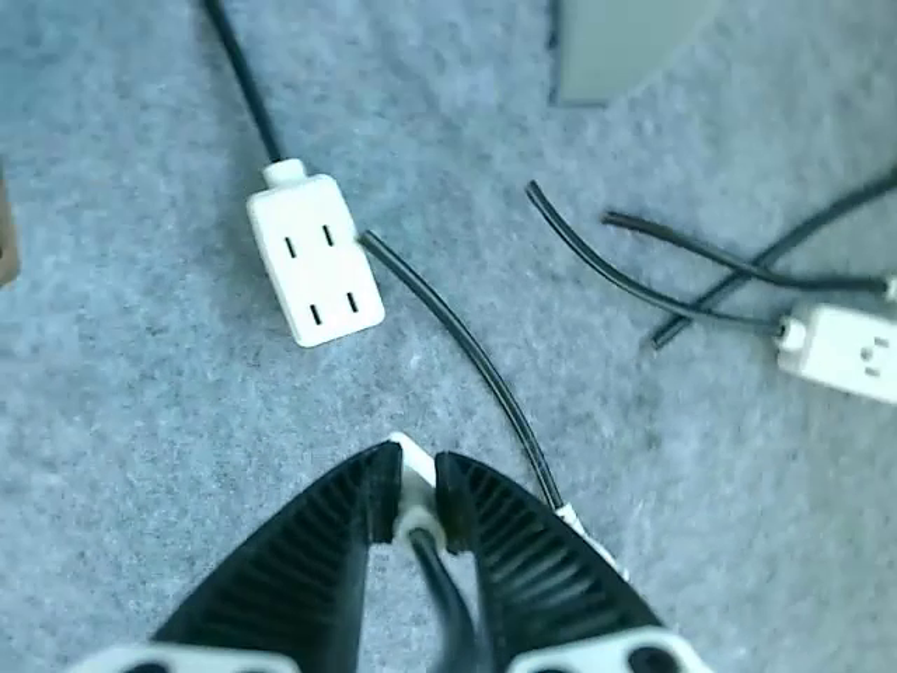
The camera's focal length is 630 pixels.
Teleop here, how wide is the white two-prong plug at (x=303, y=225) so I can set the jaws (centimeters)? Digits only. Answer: 2.9
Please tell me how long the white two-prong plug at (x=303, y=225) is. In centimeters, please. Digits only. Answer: 5.6
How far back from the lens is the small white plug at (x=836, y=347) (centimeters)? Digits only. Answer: 24.5
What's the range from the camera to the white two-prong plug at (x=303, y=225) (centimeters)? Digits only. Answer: 19.0
